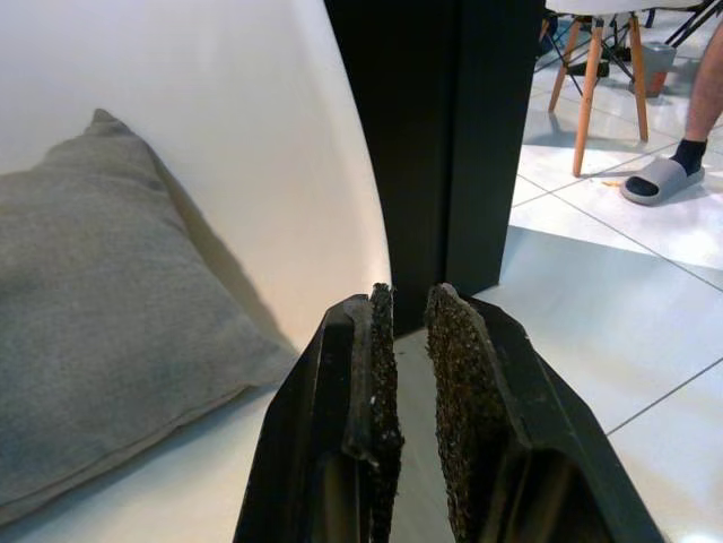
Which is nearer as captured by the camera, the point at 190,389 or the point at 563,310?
the point at 190,389

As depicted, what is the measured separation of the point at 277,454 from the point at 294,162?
292 mm

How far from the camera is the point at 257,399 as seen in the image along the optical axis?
301 millimetres

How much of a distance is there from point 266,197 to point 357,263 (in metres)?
0.09

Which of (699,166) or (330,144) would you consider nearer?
(330,144)

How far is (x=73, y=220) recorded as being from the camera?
0.932 ft

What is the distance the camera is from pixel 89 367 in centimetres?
24.4

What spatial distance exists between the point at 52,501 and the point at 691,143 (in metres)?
1.44

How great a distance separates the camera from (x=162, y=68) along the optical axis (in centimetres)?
34.8

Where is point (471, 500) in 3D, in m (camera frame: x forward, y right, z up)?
(0.069, 0.017, -0.036)

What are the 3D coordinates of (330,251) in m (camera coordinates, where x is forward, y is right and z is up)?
(0.338, -0.022, 0.010)

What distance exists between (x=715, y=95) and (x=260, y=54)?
122.8 cm

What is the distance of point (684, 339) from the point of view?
842mm

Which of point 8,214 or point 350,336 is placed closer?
point 350,336

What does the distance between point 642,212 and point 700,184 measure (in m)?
0.23

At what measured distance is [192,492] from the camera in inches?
10.02

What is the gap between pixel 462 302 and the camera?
8.6cm

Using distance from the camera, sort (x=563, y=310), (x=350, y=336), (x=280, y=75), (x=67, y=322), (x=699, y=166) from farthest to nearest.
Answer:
(x=699, y=166) > (x=563, y=310) > (x=280, y=75) > (x=67, y=322) > (x=350, y=336)

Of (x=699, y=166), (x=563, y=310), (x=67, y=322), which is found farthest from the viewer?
(x=699, y=166)

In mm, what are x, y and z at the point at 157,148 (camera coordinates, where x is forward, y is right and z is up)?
(386, -172, 99)

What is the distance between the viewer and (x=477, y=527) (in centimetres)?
6.9

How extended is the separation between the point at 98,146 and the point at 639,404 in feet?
2.78

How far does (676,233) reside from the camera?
1.07 metres
